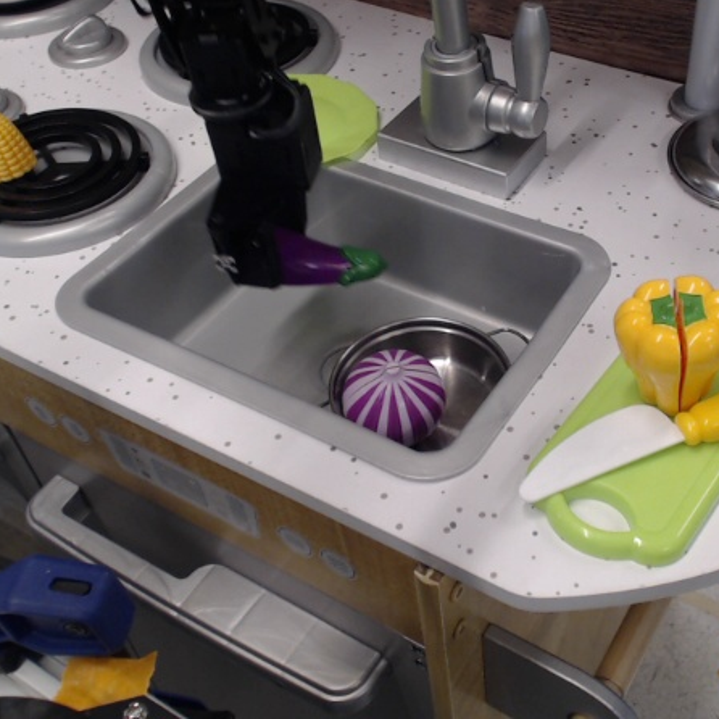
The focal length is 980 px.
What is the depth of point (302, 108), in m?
0.473
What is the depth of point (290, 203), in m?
0.550
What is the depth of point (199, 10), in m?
0.454
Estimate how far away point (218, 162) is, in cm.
48.7
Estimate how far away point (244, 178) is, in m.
0.493
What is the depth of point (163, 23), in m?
0.438
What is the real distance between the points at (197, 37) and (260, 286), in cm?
14.2
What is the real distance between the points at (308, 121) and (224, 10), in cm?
6.3
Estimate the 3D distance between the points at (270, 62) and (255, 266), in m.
0.111
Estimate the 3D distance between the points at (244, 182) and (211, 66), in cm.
6.3
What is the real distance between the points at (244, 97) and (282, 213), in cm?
10.4
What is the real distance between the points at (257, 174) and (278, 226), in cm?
7.7
